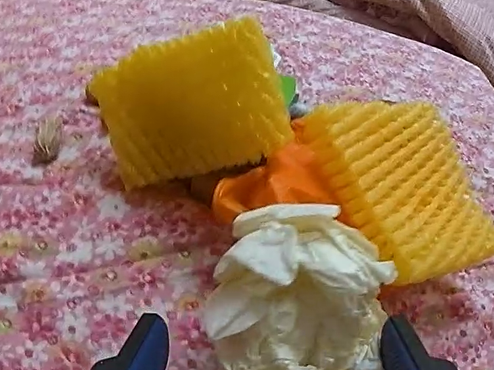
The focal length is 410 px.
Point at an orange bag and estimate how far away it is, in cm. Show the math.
Location: (265, 187)
Endpoints: (213, 215), (318, 162)
Span in pixels = sqrt((318 - 213)^2 + (215 - 162)^2) = 118 px
Physical span: about 4.3 cm
Depth = focal length * physical span / span in pixels = 410 * 4.3 / 118 = 14.9 cm
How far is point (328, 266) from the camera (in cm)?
10.5
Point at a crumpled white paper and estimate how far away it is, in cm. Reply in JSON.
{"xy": [298, 328], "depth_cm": 10.6}
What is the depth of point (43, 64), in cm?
21.7
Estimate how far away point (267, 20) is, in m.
0.312
